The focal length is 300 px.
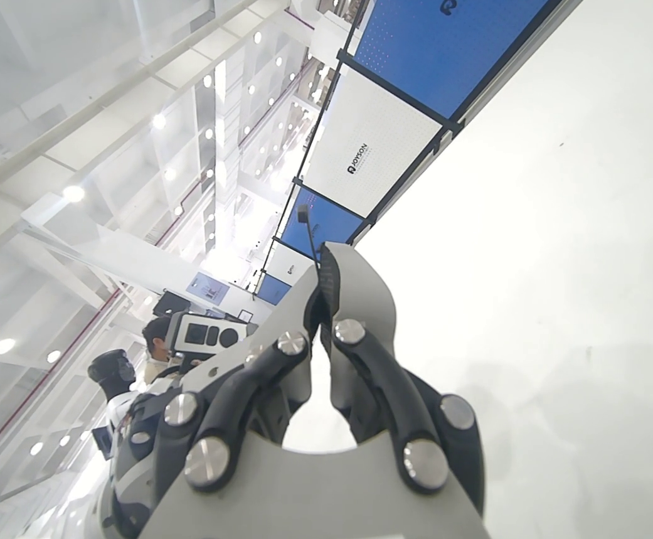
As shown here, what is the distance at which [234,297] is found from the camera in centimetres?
549.1

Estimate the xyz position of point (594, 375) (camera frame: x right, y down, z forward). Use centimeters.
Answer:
(12.7, 5.0, 13.3)

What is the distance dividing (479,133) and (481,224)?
7.15 inches

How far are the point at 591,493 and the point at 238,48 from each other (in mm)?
9024

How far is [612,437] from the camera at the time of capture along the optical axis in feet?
0.382

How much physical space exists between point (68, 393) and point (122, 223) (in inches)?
198.69

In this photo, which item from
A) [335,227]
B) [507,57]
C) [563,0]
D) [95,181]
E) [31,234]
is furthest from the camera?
[95,181]

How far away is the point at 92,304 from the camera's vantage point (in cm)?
713.7

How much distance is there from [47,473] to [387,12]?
11859 mm

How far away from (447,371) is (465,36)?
2425 millimetres

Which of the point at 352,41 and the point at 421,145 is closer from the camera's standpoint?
the point at 352,41

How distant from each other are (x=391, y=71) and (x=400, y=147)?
24.73 inches

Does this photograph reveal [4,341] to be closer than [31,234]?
No

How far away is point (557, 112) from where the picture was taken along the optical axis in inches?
9.95

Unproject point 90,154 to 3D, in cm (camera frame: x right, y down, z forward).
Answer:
(-446.3, -218.7, 531.7)

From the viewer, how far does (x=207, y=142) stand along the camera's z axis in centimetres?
779.4

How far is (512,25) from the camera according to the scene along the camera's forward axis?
1747mm

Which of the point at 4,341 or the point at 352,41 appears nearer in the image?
the point at 352,41

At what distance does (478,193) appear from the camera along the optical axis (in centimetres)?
31.3

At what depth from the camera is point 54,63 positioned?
5.175m

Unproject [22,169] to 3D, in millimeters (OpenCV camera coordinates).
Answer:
(-5404, -1781, 4981)

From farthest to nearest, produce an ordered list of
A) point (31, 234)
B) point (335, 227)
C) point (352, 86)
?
point (31, 234)
point (335, 227)
point (352, 86)

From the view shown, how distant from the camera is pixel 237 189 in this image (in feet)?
26.492
